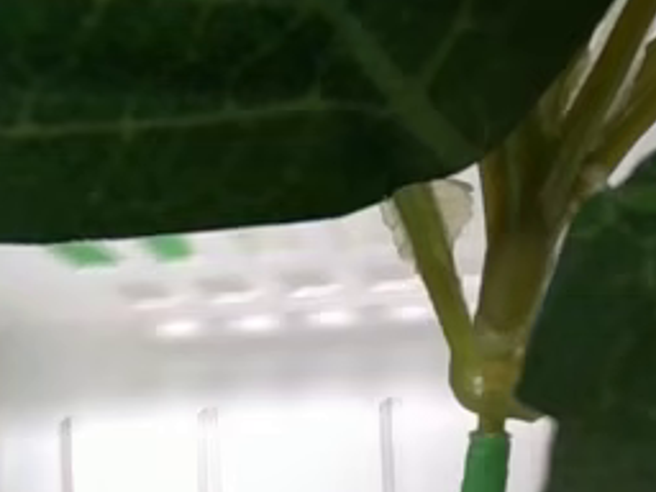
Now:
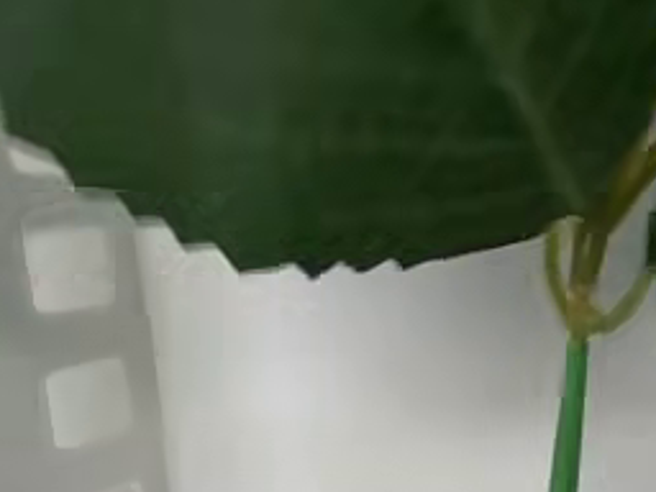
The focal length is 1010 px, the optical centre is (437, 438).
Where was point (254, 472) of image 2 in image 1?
out of view
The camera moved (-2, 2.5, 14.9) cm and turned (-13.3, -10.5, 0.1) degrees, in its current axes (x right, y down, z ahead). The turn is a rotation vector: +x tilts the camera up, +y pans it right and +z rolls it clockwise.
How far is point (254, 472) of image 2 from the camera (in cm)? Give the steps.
In image 1: out of view, so can't triangulate
Depth ≈ 21.2 cm
